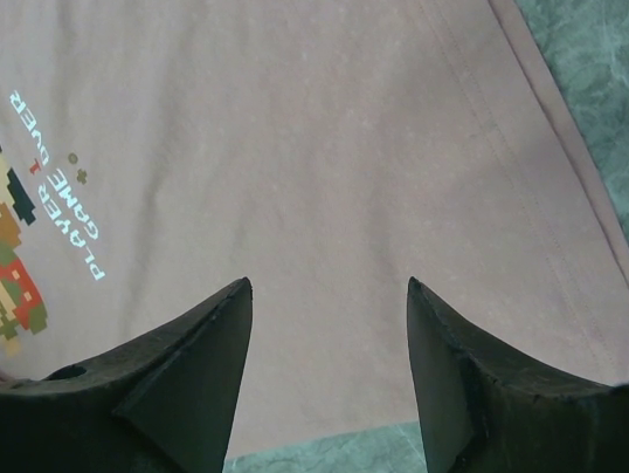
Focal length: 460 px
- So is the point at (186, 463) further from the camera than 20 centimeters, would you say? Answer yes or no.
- no
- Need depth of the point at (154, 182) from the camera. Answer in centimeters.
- 30.5 centimeters
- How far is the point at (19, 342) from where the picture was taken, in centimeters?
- 42.0 centimeters
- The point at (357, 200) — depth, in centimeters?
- 24.8 centimeters
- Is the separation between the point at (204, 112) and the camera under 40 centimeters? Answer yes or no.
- yes
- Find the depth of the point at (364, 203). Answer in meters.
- 0.246 meters
